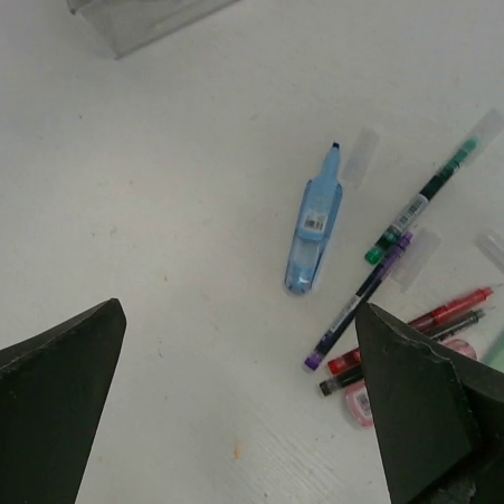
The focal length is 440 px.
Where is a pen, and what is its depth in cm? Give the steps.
Location: (377, 275)
Opposite edges: (307, 367), (409, 233)
Size in pixels = sqrt((409 - 307)**2 + (367 - 233)**2) = 168 px
Real size ~ 11.5 cm
Distance from the camera = focal length * real size / size in pixels = 440 * 11.5 / 168 = 30.1 cm
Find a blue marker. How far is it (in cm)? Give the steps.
Location: (320, 201)
Opposite edges: (295, 293), (337, 144)
Size in pixels = sqrt((337 - 295)**2 + (293 - 144)**2) = 155 px
Real size ~ 11.7 cm
Distance from the camera = focal length * real size / size in pixels = 440 * 11.7 / 155 = 33.2 cm
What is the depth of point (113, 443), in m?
0.319
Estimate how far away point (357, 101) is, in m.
0.343
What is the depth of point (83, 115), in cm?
40.8
